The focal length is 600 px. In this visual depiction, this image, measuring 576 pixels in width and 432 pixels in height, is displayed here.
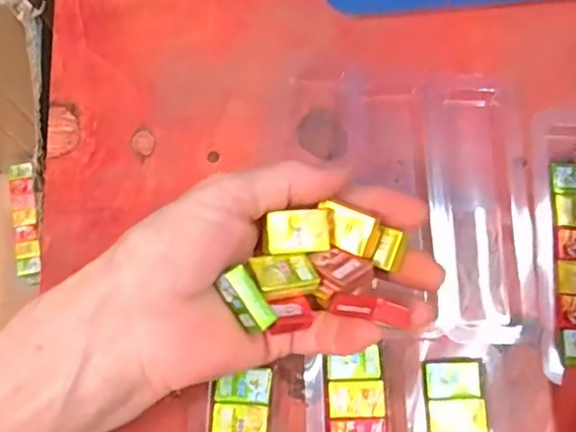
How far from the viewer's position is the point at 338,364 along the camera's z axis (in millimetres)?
281

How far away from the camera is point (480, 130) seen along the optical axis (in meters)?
0.32

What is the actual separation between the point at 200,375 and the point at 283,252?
0.182 ft

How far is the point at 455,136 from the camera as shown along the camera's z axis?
317mm

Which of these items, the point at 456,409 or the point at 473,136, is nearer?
the point at 456,409

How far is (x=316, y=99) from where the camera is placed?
0.32m

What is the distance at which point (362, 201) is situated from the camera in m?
0.25

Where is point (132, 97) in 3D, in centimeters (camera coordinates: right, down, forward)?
(-8.4, -6.4, 32.6)

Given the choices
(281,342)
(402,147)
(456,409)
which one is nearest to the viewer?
(281,342)

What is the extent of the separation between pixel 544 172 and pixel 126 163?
21.7 centimetres

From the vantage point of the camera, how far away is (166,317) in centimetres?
20.6

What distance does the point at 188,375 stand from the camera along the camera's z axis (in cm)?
21.3

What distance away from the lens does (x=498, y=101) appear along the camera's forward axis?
324 millimetres

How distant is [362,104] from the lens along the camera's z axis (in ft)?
1.05

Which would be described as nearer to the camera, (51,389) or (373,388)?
(51,389)

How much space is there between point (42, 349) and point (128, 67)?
178mm

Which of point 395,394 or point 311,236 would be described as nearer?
point 311,236

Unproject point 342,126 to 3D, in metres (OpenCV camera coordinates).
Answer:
(0.029, -0.047, 0.318)

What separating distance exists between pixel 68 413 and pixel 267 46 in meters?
0.21

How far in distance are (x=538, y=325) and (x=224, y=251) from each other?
166mm

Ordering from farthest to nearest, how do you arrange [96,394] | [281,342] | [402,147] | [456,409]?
[402,147]
[456,409]
[281,342]
[96,394]

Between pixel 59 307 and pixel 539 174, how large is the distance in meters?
0.24

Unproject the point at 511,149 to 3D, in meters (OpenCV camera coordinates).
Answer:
(0.117, -0.035, 0.315)
